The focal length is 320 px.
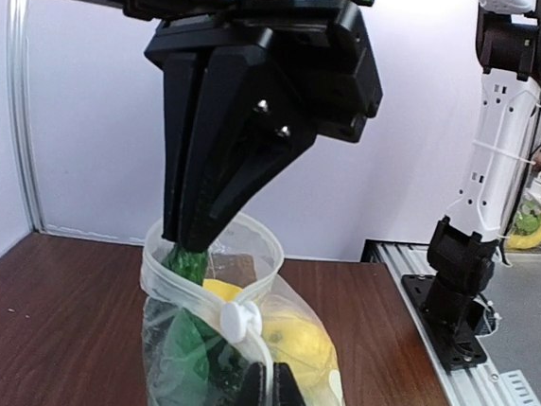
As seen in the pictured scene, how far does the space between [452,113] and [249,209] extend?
414 millimetres

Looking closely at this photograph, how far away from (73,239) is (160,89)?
32.1 cm

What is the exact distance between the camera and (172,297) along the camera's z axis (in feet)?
0.401

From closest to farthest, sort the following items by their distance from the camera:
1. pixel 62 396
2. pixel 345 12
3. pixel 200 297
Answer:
pixel 345 12 → pixel 200 297 → pixel 62 396

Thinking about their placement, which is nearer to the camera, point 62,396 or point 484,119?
point 62,396

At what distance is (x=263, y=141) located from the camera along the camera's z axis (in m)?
0.143

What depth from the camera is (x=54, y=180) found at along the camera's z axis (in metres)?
0.549

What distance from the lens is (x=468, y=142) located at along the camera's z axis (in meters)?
0.520

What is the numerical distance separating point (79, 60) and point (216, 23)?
0.517 metres

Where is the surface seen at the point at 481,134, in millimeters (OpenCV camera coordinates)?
(241, -79, 304)

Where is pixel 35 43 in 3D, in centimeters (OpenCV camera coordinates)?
(-45.7, -31.7, 45.2)

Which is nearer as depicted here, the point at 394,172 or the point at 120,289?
the point at 120,289

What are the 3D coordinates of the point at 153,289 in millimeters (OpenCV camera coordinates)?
(-50, 37, 128)

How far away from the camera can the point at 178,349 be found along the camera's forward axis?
109mm

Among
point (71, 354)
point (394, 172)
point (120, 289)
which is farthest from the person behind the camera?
point (394, 172)

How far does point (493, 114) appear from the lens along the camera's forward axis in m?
0.285

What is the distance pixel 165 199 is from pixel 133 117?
0.456 metres

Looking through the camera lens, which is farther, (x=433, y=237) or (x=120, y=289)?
(x=120, y=289)

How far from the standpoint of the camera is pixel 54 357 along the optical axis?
11.08 inches

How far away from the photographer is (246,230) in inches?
5.88

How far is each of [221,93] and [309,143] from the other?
57 mm

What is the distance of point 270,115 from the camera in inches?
4.74

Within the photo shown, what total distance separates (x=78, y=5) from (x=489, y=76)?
0.653m
